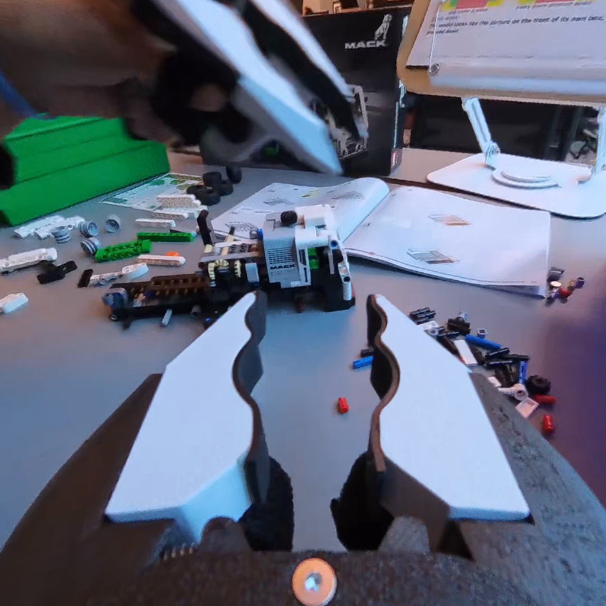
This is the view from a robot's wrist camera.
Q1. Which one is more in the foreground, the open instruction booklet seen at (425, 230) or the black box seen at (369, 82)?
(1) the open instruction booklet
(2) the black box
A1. (1) the open instruction booklet

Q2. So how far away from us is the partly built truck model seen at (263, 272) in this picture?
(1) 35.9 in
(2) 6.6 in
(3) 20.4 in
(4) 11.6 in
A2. (4) 11.6 in

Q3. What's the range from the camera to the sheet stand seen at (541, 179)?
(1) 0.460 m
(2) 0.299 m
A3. (1) 0.460 m

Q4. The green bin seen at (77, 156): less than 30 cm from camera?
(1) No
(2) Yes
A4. (1) No

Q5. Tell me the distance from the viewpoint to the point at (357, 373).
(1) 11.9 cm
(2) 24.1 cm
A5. (2) 24.1 cm

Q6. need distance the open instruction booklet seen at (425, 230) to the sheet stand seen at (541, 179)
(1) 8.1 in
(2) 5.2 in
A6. (1) 8.1 in

